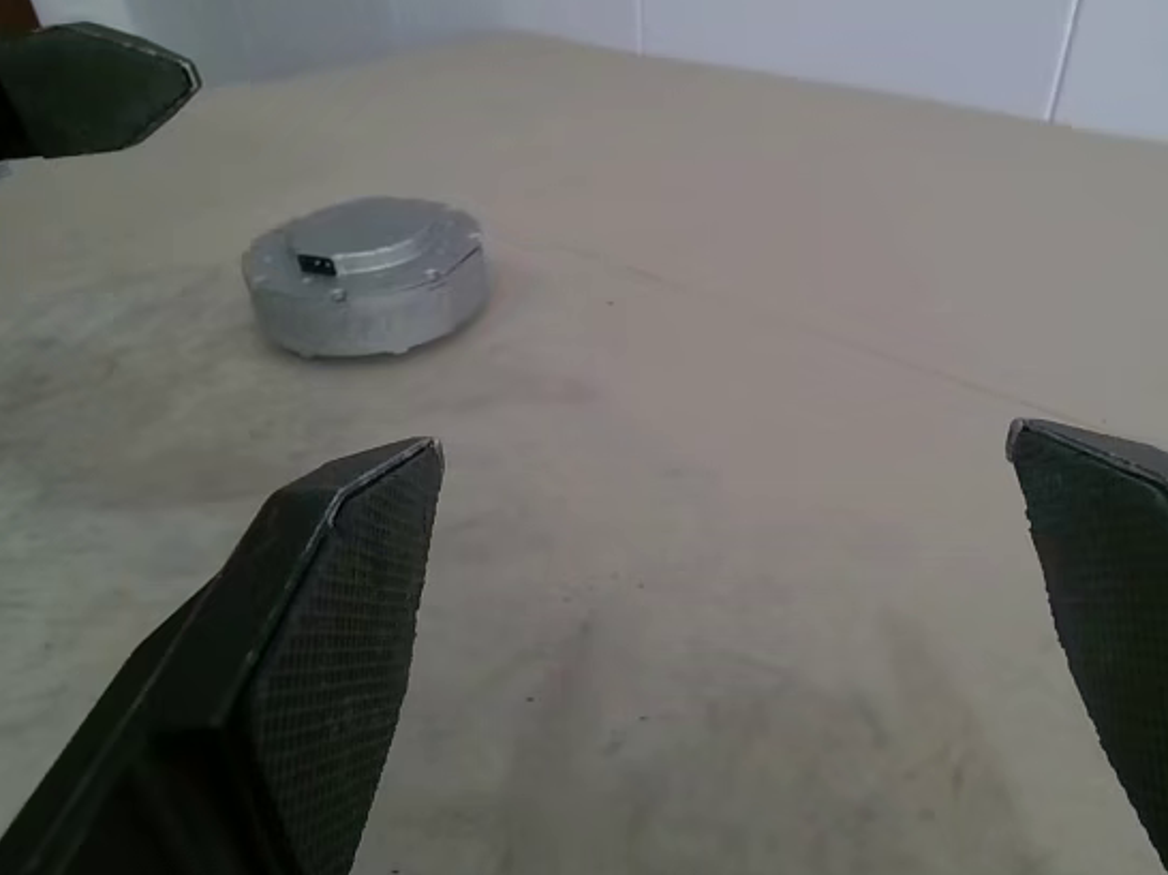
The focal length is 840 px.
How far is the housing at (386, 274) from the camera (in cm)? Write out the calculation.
True size: about 8.6 cm
Edge pixels: (250, 297), (485, 258)
Size in the image = sqrt((485 - 250)^2 + (297 - 258)^2) = 238 px
Depth = focal length * true size / size in the image = 840 * 8.6 / 238 = 30.4 cm
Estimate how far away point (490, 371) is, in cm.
31.1
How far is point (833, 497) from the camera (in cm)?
24.7
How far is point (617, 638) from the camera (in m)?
0.205
